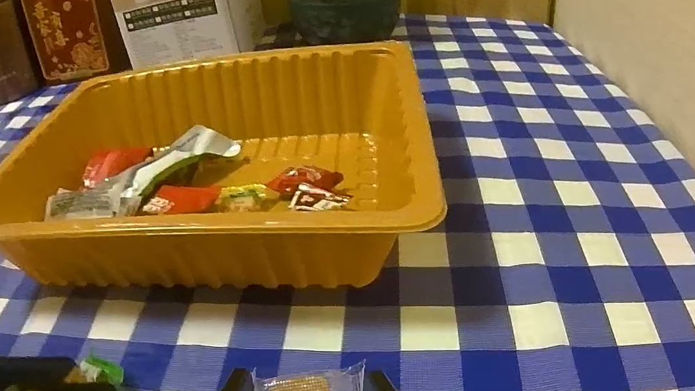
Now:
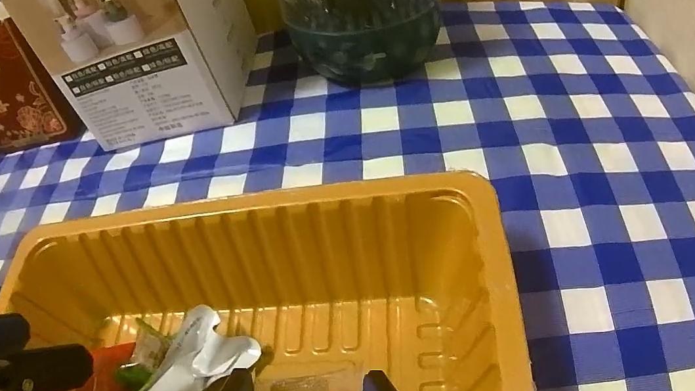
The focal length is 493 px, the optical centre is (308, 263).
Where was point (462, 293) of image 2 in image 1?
[387, 105]
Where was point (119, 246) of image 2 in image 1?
[157, 87]
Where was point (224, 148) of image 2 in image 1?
hidden
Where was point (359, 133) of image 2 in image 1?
hidden
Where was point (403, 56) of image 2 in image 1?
[369, 31]
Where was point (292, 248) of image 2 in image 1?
[277, 89]
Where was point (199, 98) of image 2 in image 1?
[221, 42]
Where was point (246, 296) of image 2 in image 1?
[239, 131]
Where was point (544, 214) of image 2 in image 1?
[458, 106]
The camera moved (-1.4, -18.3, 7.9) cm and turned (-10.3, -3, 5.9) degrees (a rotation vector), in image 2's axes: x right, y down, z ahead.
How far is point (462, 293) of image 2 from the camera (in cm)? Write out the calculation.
Same point in image 1: (387, 105)
Lens distortion: too large to triangulate
Depth ≈ 21.6 cm
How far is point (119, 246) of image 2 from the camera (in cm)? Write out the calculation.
Same point in image 1: (157, 87)
Lens distortion: too large to triangulate
Depth ≈ 26.2 cm
